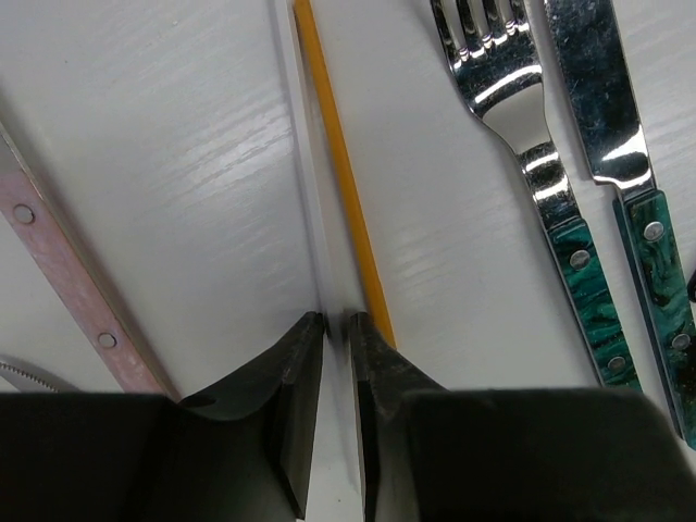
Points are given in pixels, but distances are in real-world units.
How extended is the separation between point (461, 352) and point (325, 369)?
5.0 centimetres

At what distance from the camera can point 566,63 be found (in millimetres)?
118

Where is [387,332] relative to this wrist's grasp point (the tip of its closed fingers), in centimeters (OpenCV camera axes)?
(1.9, 0.7, 0.1)

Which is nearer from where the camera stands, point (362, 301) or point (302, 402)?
point (302, 402)

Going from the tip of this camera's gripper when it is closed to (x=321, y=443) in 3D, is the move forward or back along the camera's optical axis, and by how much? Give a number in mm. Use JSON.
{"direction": "forward", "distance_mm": 23}

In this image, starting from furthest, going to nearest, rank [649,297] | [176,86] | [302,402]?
1. [649,297]
2. [176,86]
3. [302,402]

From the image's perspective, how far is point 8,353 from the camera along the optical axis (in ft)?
0.51

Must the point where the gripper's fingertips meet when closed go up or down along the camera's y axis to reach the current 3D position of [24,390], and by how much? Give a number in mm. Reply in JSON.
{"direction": "down", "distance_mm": 31}

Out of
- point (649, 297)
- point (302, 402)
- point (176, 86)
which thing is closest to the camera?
point (302, 402)

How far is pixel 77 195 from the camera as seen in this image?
13.2cm

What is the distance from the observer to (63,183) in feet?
0.43

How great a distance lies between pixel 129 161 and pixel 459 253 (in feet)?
0.35

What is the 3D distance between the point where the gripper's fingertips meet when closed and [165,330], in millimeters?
61

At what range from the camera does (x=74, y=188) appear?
0.13 metres

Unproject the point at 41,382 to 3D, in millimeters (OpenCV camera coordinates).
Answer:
(-117, 43, 159)

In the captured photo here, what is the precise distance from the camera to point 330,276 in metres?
0.14

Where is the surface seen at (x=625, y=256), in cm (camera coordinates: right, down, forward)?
(9.1, -0.4, 14.0)

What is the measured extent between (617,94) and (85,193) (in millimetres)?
163

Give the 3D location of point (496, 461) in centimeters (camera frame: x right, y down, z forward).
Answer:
(1.1, 1.4, 3.1)

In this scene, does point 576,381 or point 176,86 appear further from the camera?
point 576,381

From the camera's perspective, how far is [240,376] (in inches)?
3.44

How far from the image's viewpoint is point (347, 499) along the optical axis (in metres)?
0.18

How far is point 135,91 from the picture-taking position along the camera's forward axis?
12.2cm

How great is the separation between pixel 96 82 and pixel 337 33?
0.07 m

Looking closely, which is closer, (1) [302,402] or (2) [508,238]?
(1) [302,402]

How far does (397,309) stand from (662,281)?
0.09 metres

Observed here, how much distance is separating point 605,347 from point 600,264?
33mm
